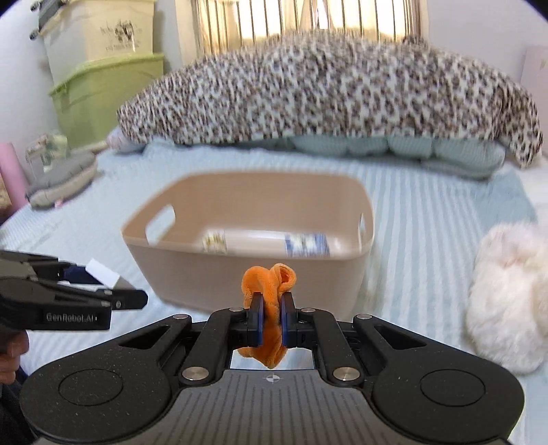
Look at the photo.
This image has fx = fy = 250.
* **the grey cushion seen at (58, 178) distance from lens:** 59.8 cm
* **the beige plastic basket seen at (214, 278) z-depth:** 25.1 cm
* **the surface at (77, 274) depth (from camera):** 19.5 cm
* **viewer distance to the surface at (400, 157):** 70.3 cm
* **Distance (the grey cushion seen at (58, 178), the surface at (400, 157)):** 110.5 cm
